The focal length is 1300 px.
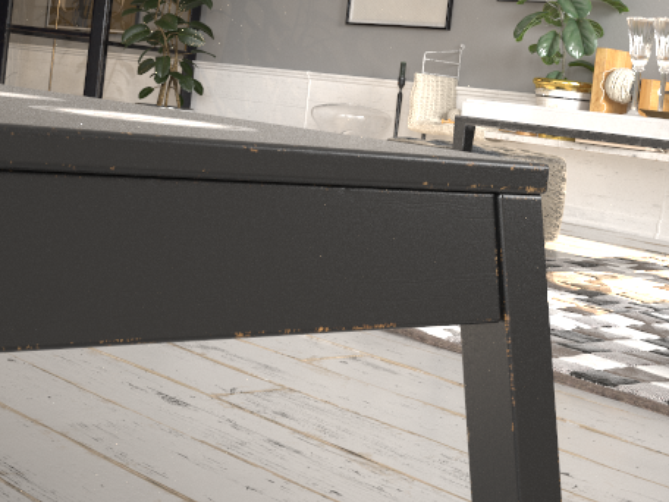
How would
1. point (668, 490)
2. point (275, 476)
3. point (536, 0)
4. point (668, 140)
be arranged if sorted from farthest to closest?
point (536, 0) → point (668, 140) → point (668, 490) → point (275, 476)

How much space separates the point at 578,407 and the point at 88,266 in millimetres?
1754

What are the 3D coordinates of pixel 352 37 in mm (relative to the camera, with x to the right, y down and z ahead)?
(103, -1216, 7337)

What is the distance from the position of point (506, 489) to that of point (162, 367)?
1509 millimetres

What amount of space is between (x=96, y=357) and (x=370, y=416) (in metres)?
0.51

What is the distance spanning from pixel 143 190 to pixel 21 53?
729 centimetres

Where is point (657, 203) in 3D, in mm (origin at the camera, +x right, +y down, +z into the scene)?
(1462, -212, 5792)

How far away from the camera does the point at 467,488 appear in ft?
5.58

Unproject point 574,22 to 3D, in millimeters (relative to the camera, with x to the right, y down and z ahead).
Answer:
(1089, -1034, 5781)

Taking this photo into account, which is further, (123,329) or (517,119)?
(517,119)

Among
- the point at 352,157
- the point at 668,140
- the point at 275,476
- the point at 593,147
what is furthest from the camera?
the point at 593,147

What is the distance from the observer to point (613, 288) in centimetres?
365

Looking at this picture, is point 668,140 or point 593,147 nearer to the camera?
point 668,140

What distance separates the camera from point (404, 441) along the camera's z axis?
6.22ft

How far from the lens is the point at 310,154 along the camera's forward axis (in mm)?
630

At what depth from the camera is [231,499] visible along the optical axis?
1558mm

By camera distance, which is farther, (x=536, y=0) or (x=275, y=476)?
(x=536, y=0)

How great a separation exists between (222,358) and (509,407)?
63.6 inches

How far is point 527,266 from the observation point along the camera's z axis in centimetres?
75

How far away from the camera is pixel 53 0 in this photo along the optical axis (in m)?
7.53

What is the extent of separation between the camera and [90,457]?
1.68 m

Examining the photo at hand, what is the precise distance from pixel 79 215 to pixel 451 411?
1597mm

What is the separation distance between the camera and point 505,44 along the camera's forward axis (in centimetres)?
647
